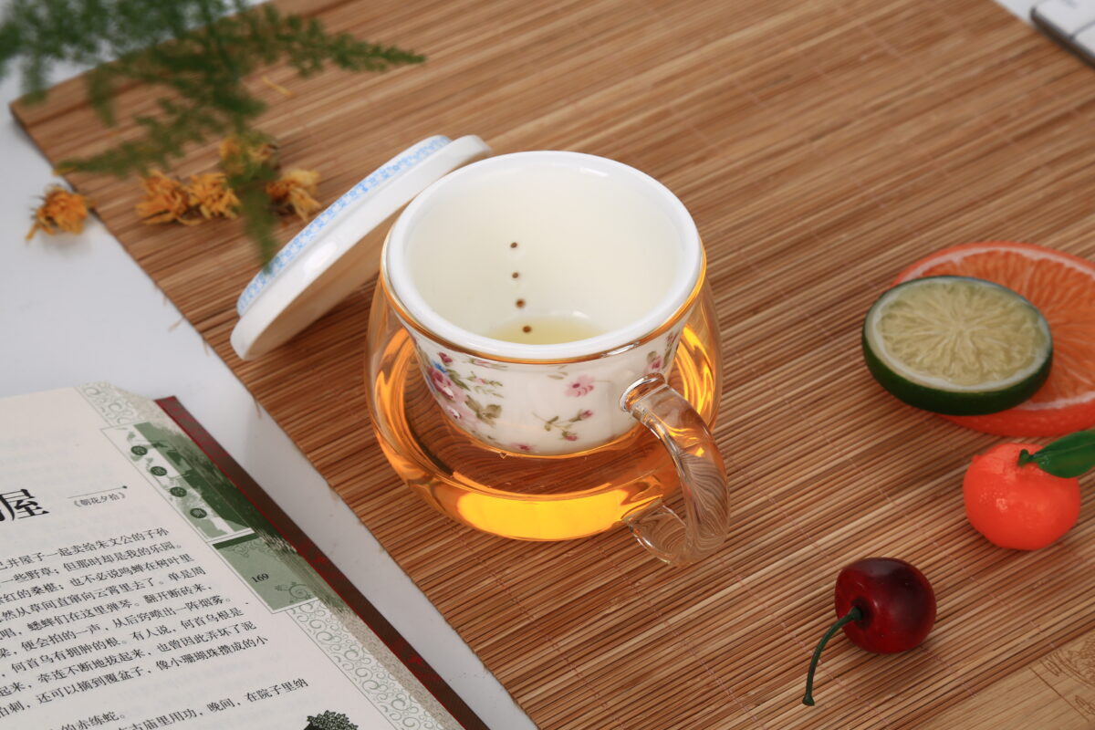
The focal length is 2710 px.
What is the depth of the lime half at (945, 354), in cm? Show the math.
Edges: (861, 343), (1052, 343)
True span ≈ 5.2 cm
Span in the image = 1052 − 861 = 191 px
Depth = focal length × true span ÷ span in the image = 2710 × 5.2 ÷ 191 = 73.8 cm
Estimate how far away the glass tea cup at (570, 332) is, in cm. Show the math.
Edges: (547, 150), (547, 540)
True span ≈ 10.2 cm
Span in the image = 540 − 150 = 390 px
Depth = focal length × true span ÷ span in the image = 2710 × 10.2 ÷ 390 = 70.9 cm
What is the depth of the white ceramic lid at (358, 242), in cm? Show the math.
Edges: (231, 345), (474, 135)
True span ≈ 8.6 cm
Span in the image = √((474 − 231)² + (345 − 135)²) = 321 px
Depth = focal length × true span ÷ span in the image = 2710 × 8.6 ÷ 321 = 72.6 cm
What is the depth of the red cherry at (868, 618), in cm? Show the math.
Edges: (806, 678), (936, 604)
True span ≈ 3.8 cm
Span in the image = √((936 − 806)² + (678 − 604)²) = 150 px
Depth = focal length × true span ÷ span in the image = 2710 × 3.8 ÷ 150 = 68.7 cm
